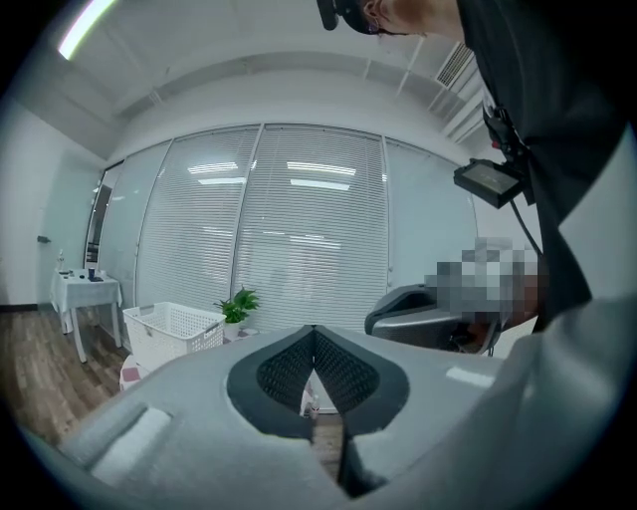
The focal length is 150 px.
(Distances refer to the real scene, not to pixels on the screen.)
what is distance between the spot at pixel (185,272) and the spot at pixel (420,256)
Around 1845 millimeters
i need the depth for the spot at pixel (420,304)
Around 155 millimeters
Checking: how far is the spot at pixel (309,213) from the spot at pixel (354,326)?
Around 855 millimeters
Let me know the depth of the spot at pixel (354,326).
Around 972 millimeters
